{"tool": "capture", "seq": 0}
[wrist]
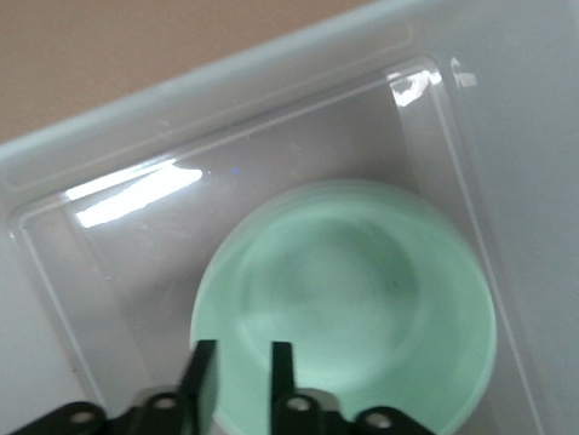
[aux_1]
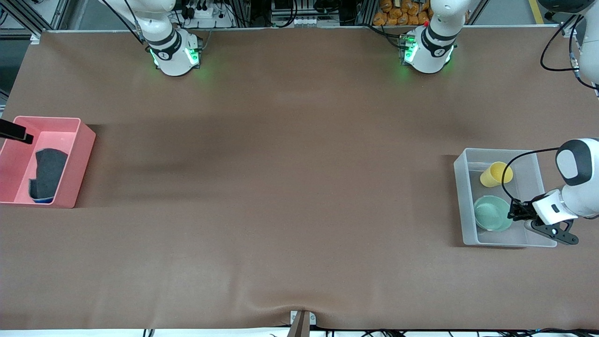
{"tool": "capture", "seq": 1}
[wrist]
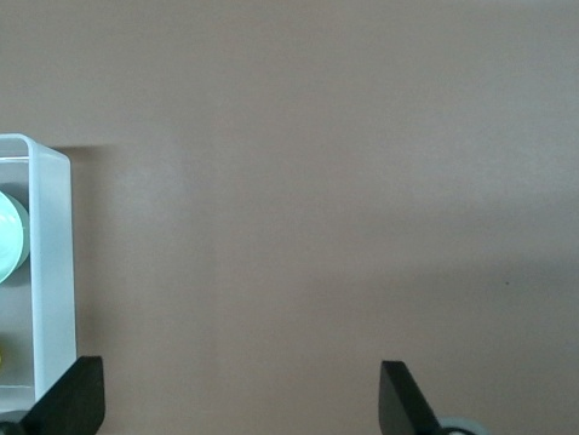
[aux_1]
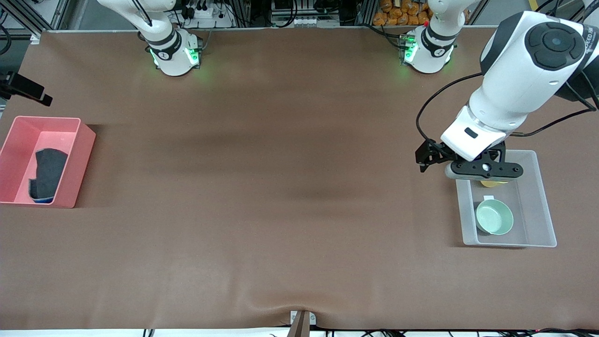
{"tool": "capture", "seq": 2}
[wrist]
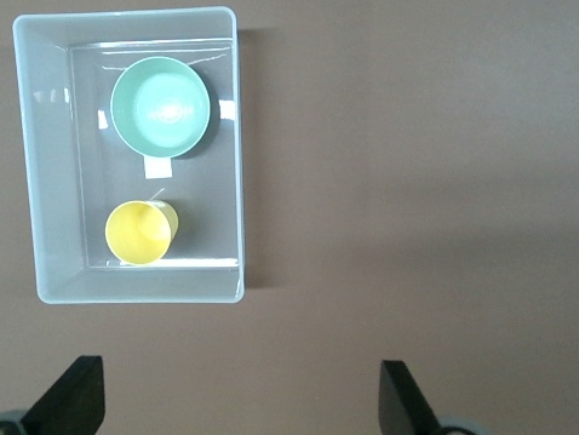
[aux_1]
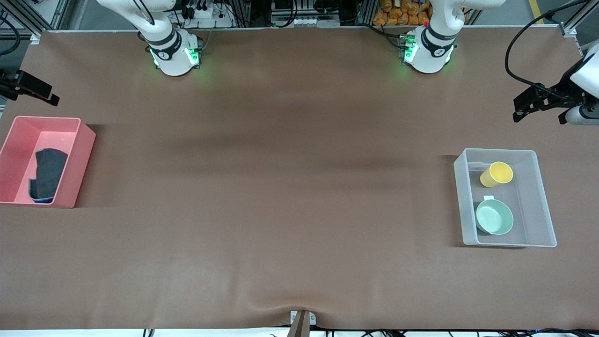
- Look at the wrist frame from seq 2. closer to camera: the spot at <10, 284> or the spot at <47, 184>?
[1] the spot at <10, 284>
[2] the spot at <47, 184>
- 2
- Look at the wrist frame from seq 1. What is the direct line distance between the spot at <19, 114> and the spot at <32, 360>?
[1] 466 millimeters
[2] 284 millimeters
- 2
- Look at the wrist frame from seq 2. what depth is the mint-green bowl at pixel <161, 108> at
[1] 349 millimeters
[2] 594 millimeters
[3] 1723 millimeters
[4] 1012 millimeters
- 2
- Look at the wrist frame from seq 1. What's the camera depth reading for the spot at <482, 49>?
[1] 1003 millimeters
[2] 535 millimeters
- 2
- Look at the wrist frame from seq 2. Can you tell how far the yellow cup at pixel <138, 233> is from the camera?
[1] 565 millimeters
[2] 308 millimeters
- 1
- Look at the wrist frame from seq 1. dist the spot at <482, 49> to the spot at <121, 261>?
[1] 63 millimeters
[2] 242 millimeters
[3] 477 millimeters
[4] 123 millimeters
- 3
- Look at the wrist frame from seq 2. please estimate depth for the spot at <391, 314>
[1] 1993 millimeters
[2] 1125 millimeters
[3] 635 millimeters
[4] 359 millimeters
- 3
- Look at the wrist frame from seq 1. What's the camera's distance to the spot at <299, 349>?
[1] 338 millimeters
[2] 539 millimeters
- 2
